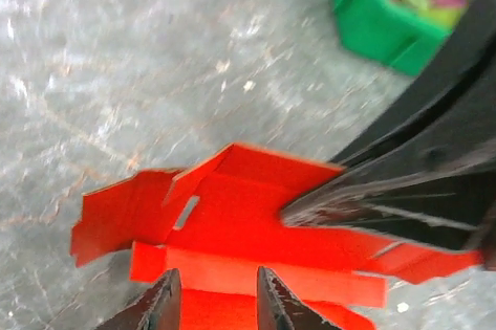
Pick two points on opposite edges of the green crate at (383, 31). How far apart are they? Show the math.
True span ≈ 5.8 cm
Edges: (351, 49), (393, 1)
Span in the image = √((393 - 351)² + (49 - 1)²) = 64 px
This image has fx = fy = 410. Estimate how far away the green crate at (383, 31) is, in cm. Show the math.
Depth = focal length × true span / span in the image = 410 × 5.8 / 64 = 37.2 cm
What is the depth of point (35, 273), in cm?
20.1
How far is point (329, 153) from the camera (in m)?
0.328
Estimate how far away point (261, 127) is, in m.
0.305
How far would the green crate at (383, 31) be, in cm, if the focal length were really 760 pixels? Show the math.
Depth = focal length × true span / span in the image = 760 × 5.8 / 64 = 68.9 cm
